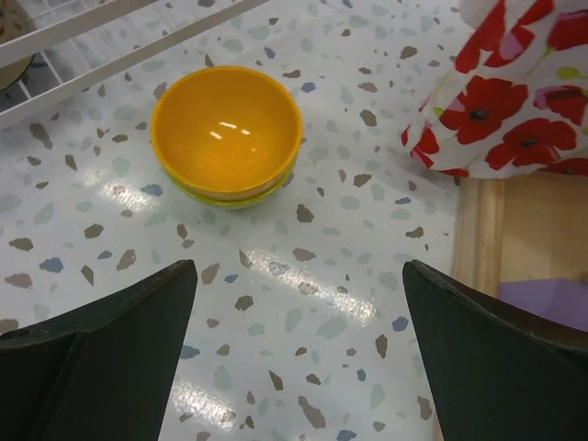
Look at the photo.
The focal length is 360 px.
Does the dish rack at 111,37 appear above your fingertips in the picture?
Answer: yes
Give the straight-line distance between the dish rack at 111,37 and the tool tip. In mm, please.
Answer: 357
